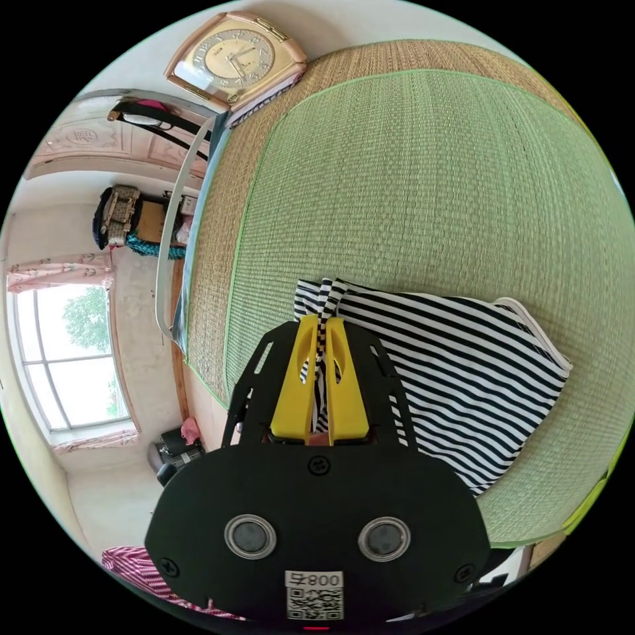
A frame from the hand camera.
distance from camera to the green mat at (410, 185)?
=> Roughly 14.5 cm.
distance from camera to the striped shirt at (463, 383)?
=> Roughly 12.9 cm.
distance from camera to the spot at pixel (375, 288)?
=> Roughly 17.8 cm.
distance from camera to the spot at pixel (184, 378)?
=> Roughly 214.1 cm.
